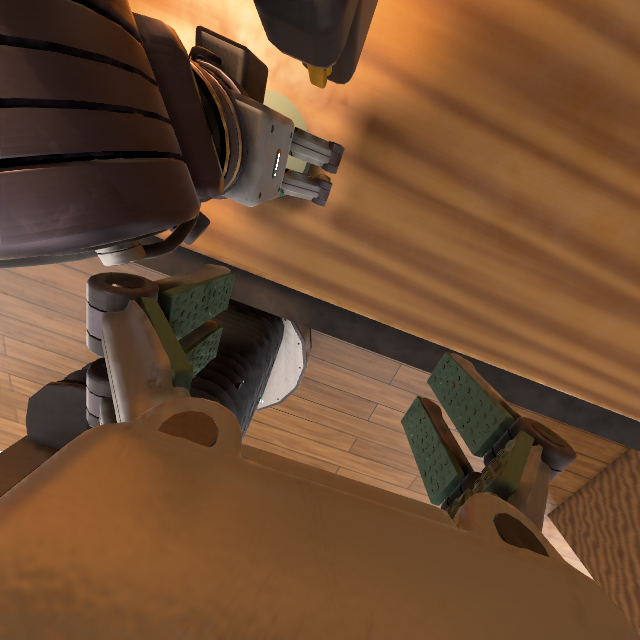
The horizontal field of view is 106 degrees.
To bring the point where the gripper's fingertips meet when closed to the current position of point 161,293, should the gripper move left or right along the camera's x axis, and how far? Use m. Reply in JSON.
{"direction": "left", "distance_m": 0.055}

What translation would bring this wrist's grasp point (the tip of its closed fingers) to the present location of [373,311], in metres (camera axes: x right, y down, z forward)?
(0.078, -0.031, 0.236)

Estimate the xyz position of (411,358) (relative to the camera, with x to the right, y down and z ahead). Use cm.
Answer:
(17.1, 7.2, 44.4)

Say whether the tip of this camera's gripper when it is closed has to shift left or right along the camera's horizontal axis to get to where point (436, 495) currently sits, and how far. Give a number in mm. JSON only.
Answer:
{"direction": "right", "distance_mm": 44}

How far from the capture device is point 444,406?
0.110 meters

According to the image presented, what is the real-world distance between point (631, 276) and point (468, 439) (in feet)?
1.448

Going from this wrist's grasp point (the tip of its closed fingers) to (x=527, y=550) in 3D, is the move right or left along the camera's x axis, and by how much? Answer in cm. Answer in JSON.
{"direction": "right", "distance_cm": 2.9}

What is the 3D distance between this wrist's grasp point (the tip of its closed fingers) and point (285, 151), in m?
0.156

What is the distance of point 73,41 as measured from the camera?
0.056m

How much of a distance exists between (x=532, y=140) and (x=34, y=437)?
2.764 ft

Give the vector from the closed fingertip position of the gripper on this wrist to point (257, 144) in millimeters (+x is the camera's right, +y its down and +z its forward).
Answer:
(-40, -122, 13)

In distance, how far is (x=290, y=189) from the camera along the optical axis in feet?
0.701

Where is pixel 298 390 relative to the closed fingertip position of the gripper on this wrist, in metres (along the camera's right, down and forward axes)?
(-0.125, 0.381, 1.219)

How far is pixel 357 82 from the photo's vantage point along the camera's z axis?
10.52 inches

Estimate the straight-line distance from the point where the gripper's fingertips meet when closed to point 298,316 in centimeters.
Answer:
30.5

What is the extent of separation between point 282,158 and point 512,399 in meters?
0.562

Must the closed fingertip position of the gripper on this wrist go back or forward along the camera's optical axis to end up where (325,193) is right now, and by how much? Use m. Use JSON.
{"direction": "forward", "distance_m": 0.103}

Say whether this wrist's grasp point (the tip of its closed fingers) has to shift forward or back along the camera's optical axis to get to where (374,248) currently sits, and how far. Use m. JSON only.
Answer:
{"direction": "forward", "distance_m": 0.202}

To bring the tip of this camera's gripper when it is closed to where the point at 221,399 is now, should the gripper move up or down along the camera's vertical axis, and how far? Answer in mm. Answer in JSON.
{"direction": "down", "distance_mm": 137}

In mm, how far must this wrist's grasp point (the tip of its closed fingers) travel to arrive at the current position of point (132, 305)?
87
